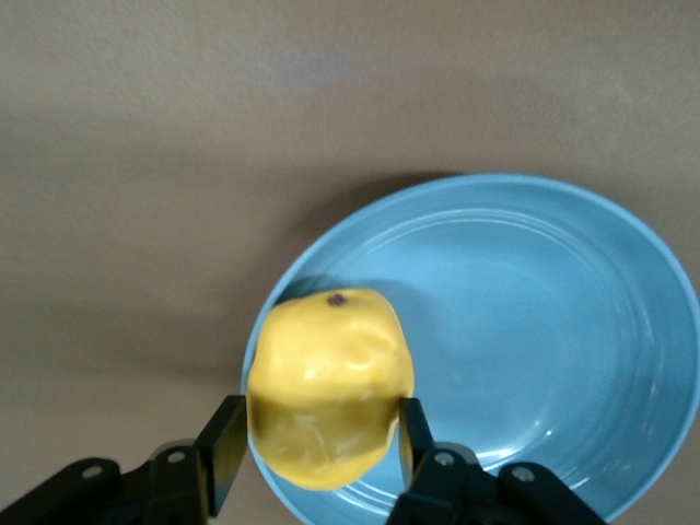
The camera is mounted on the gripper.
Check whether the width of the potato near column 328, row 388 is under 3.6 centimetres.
no
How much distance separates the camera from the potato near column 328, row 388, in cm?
13.8
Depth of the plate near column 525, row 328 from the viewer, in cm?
19.0
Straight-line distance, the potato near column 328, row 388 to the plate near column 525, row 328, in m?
0.101
